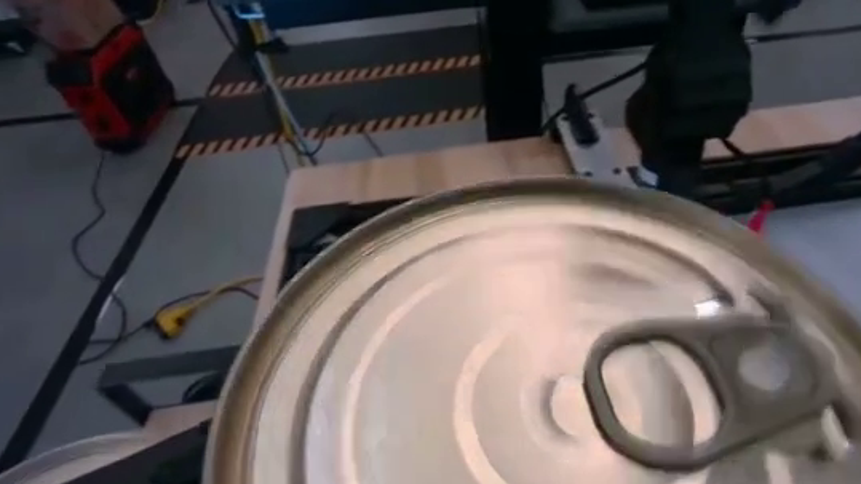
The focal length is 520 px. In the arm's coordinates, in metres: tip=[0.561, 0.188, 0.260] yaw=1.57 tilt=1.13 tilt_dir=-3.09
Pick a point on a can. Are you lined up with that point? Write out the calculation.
Can: pixel (555, 388)
Spot straight below the gripper: (541, 383)
Error right in the picture: about 0.002 m
Error up in the picture: about -0.021 m
Picture right, in the arm's axes = (cos(yaw), sin(yaw)) = (cos(1.57), sin(1.57)) = (0.001, 1.000)
Picture up, in the arm's axes = (-sin(yaw), cos(yaw)) = (-1.000, 0.001)
Move = error right * picture right + error up * picture up = 0.002 * (0.001, 1.000) + (-0.021) * (-1.000, 0.001) = (0.021, 0.002) m
Goal = tip + move = (0.561, 0.188) + (0.021, 0.002) = (0.582, 0.190) m
Length of the move = sqrt(0.021^2 + 0.002^2) = 0.021 m
Lined up (within 0.02 m)? 0.021 >= 0.02, so no
